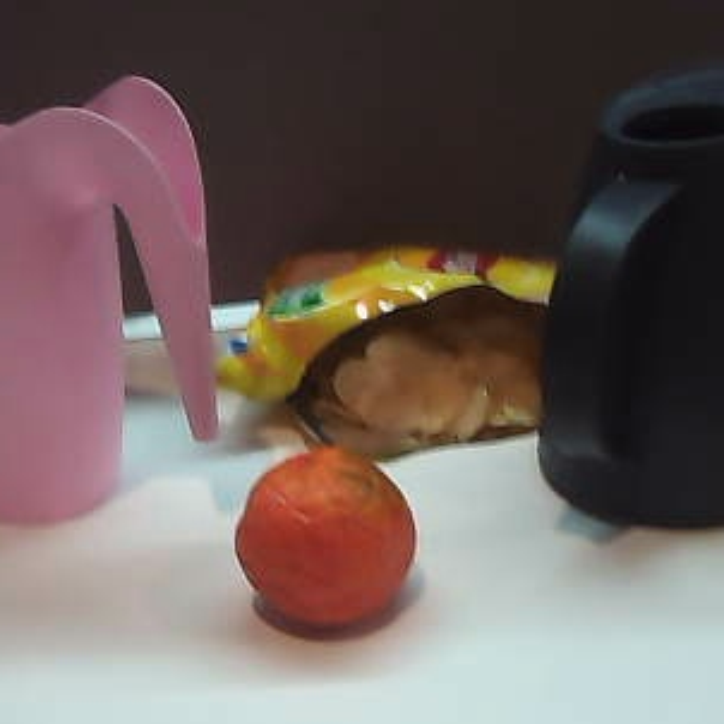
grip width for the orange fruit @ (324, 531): 71 mm
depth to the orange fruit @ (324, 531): 424 mm
